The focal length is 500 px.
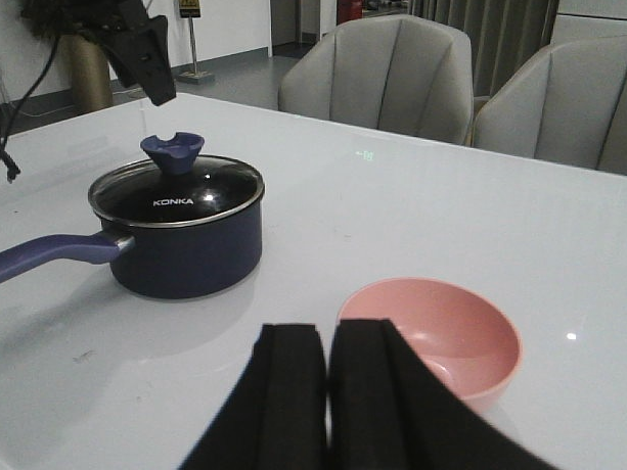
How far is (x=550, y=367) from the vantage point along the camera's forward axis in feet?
1.406

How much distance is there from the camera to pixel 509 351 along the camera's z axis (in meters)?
0.371

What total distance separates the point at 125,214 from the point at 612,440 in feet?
1.417

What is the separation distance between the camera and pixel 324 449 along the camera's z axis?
0.082 metres

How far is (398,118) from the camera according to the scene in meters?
1.240

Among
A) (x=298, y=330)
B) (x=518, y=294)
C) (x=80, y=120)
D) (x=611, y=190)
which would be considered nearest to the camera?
(x=298, y=330)

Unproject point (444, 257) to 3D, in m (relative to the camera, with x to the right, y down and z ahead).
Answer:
(0.149, 0.026, 0.575)

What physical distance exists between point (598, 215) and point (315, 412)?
706mm

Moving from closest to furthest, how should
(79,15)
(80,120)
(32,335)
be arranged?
(79,15) < (32,335) < (80,120)

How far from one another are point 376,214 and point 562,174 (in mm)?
341

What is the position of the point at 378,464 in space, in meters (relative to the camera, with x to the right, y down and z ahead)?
(0.009, 0.033, 0.074)

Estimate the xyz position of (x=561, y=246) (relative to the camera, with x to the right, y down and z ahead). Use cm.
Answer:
(29.4, 1.4, 60.2)

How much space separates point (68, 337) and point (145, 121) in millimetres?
651

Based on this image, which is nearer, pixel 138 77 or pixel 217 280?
pixel 138 77

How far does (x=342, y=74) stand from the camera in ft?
4.157

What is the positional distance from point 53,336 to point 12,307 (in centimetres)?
7.1

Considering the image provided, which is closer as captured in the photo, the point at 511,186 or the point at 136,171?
the point at 136,171

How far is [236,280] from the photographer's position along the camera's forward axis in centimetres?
51.6

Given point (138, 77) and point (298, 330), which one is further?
point (138, 77)

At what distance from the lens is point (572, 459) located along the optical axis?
1.152 feet

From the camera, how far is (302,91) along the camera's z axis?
125.6 cm

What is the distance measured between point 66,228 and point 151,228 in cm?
23.6

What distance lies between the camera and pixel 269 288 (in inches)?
20.44
